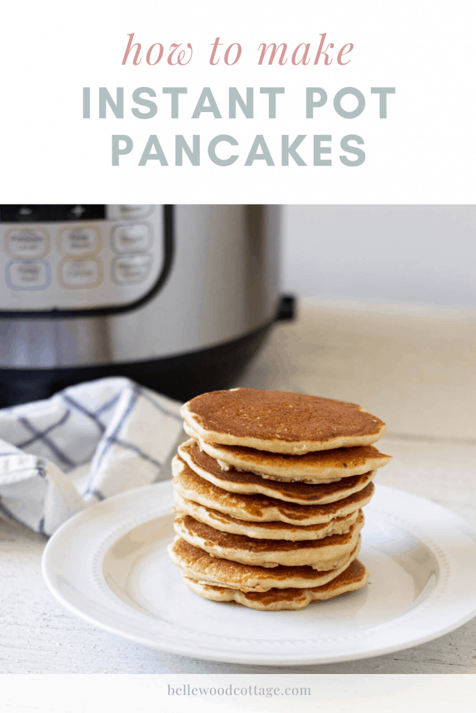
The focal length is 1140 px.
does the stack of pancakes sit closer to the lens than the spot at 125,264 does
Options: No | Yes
Yes
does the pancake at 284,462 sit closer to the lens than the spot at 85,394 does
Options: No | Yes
Yes
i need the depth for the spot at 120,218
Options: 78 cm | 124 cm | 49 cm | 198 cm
78 cm
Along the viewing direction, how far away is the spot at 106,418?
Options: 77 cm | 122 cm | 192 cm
77 cm
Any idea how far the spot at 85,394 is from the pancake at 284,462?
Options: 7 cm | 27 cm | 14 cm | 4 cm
27 cm
